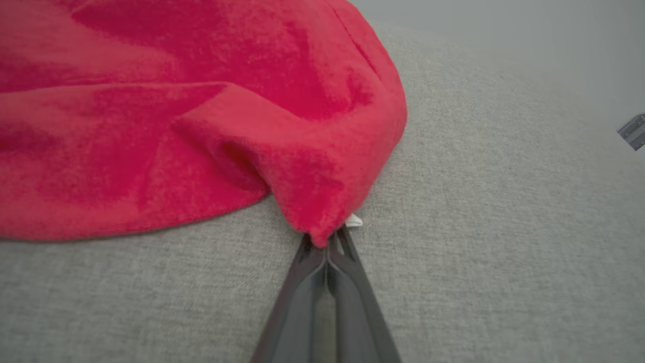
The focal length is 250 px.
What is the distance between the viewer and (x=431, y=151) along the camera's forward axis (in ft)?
0.462

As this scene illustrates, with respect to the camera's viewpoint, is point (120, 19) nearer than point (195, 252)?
No

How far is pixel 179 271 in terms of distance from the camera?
0.263ft

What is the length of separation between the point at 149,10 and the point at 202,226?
12.2 centimetres

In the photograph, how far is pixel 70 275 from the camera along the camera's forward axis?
2.91 inches

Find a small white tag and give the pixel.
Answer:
[354, 220]

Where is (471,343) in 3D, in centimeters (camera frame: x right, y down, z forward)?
(5.1, 5.6, 8.2)

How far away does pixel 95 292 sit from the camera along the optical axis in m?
0.072

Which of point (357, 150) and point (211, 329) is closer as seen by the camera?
point (211, 329)

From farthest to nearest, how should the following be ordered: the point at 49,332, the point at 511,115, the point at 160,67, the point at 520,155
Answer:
the point at 511,115 → the point at 520,155 → the point at 160,67 → the point at 49,332

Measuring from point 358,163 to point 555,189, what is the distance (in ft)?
0.428

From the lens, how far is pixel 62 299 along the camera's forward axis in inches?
2.74

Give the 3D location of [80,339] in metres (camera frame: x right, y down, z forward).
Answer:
(-0.068, 0.044, 0.064)

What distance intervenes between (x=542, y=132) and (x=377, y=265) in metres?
0.179

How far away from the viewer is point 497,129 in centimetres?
17.0

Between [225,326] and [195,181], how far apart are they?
0.054m

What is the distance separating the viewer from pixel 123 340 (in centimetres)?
6.6

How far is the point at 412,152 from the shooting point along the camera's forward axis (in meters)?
0.137
